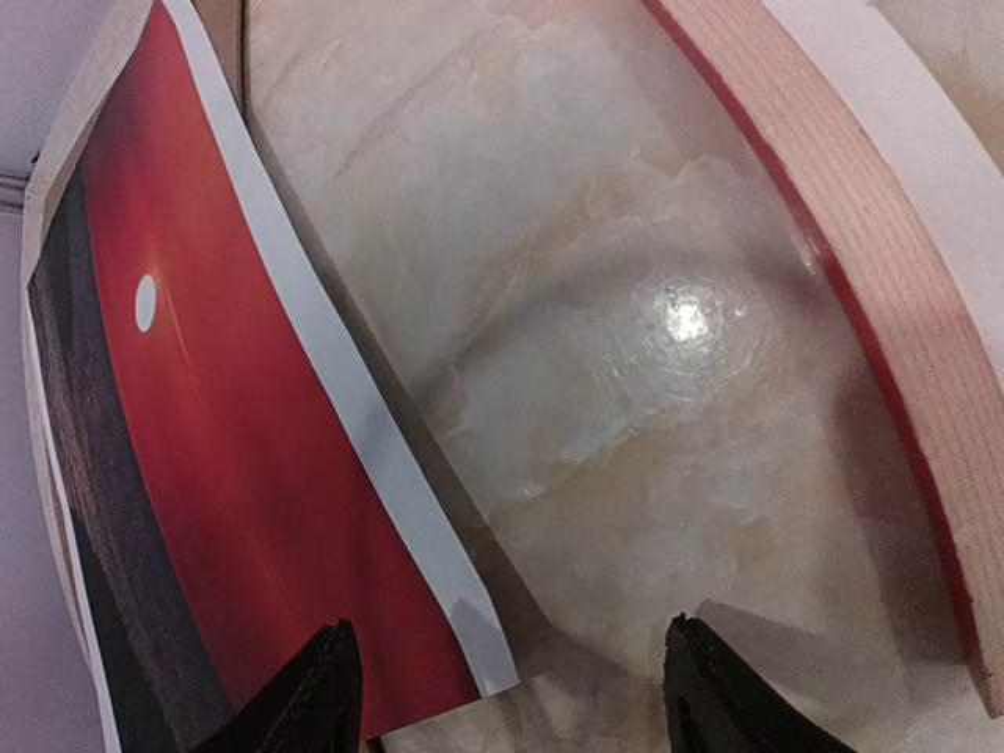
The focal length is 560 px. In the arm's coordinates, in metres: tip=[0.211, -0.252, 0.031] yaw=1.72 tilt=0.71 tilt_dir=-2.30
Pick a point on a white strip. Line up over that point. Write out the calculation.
White strip: pixel (416, 513)
Where the gripper would land: (563, 610)
Offset right in the image ≈ -0.037 m
Offset up in the image ≈ 0.021 m
Image right, in the arm's axes = (cos(yaw), sin(yaw)) = (cos(1.72), sin(1.72)) = (-0.149, 0.989)
Image up, in the arm's axes = (-sin(yaw), cos(yaw)) = (-0.989, -0.149)
Move = offset right · image right + offset up · image up = -0.037 · (-0.149, 0.989) + 0.021 · (-0.989, -0.149) = (-0.015, -0.040) m
New position = tip + move = (0.211, -0.252) + (-0.015, -0.040) = (0.196, -0.292) m
Length of the move = √((-0.015)² + (-0.040)²) = 0.043 m
Lined up to begin with (within 0.02 m)? 0.043 ≥ 0.02, so no
